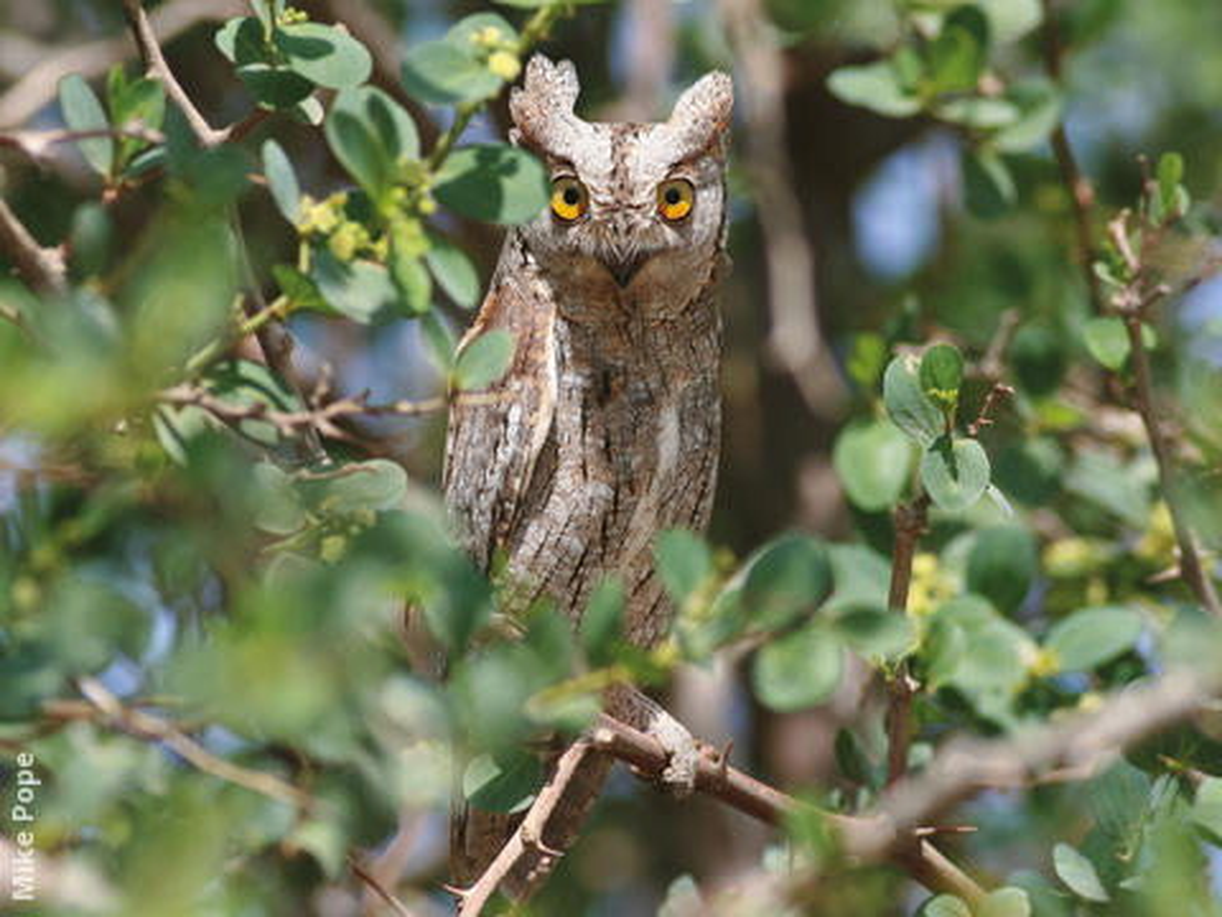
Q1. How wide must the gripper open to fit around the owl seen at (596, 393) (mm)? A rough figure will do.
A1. 66

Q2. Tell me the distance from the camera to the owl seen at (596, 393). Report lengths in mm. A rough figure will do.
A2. 539

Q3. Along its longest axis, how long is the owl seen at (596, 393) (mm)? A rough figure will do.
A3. 190

